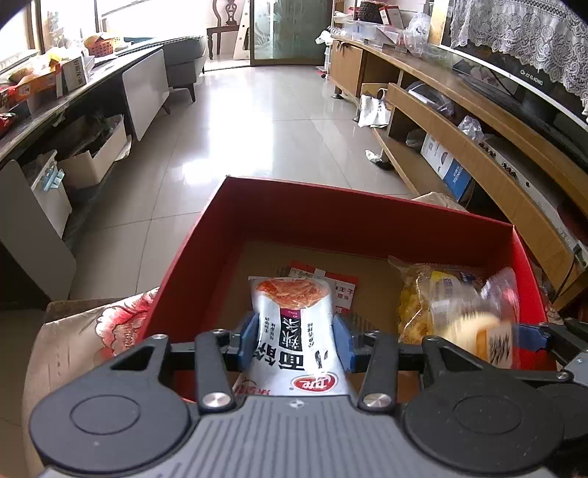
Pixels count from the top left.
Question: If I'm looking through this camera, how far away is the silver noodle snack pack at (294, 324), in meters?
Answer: 0.142 meters

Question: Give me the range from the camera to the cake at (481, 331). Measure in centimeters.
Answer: 13.8 centimeters

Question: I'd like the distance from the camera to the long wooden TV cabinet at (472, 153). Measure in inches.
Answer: 16.1 inches

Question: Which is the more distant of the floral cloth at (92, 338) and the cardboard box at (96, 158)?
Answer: The cardboard box

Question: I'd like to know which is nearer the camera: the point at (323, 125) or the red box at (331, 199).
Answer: The red box at (331, 199)

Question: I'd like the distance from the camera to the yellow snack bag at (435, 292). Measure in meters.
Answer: 0.179 meters

